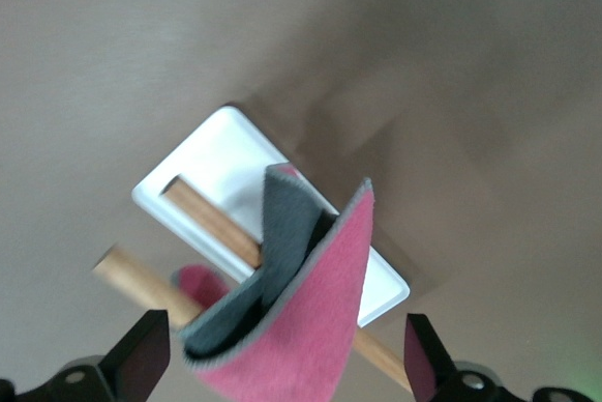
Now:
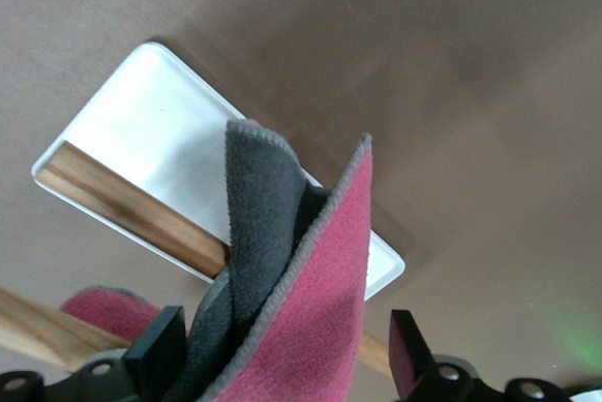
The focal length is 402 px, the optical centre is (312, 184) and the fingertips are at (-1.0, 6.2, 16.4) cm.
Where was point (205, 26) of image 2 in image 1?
[265, 97]
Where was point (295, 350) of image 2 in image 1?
[301, 329]
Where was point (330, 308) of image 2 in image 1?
[330, 303]
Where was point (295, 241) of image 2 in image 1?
[306, 253]
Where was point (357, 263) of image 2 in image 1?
[353, 273]
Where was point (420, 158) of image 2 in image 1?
[423, 202]
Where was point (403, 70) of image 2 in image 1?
[407, 131]
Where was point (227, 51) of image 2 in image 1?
[278, 114]
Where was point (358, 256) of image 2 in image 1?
[354, 267]
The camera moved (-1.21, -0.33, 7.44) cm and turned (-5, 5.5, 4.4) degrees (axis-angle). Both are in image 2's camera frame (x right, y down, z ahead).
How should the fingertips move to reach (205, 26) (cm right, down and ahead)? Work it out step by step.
Match in image 1: (265, 97)
Lens distortion: small
Corrected for the turn = (265, 97) rotated by (5, -5.5, -4.4) degrees = (216, 63)
Parallax in y = 63 - 26 = 37 px
Pixels from centre = 63 - 184 = -121 px
Depth = (focal length * move down - pixels from centre * move ahead) / parallax = (402 * (-0.33) - (-121) * 7.44) / 37 = (-132.66 - (-900.24)) / 37 = 767.58 / 37 = 20.7 cm
Right of the camera = (x - centre x) * depth / focal length = (205 - 312) * 20.7 / 402 = -5.5 cm
Down from the camera = (y - centre y) * depth / focal length = (26 - 184) * 20.7 / 402 = -8.1 cm
Offset = (right, down, depth) - fingertips = (-5.5, -8.1, 20.7) - (-1.0, 6.2, 16.4) = (-4.5, -14.3, 4.3) cm
Between the fingers? no
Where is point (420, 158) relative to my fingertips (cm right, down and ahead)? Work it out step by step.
Match in image 1: (423, 202)
Lens distortion: small
Corrected for the turn = (423, 202) rotated by (5, -5.5, -4.4) degrees = (382, 160)
Parallax in x = 382 - 420 = -38 px
Pixels from centre = 382 - 312 = 70 px
Depth = (focal length * move right - pixels from centre * move ahead) / parallax = (402 * (-1.21) - 70 * 7.44) / (-38) = (-486.42 - 520.8) / (-38) = -1007.22 / (-38) = 26.5 cm
Right of the camera = (x - centre x) * depth / focal length = (420 - 312) * 26.5 / 402 = 7.1 cm
Down from the camera = (y - centre y) * depth / focal length = (158 - 184) * 26.5 / 402 = -1.7 cm
Offset = (right, down, depth) - fingertips = (7.1, -1.7, 26.5) - (-1.0, 6.2, 16.4) = (8.1, -7.9, 10.1) cm
Between the fingers? no
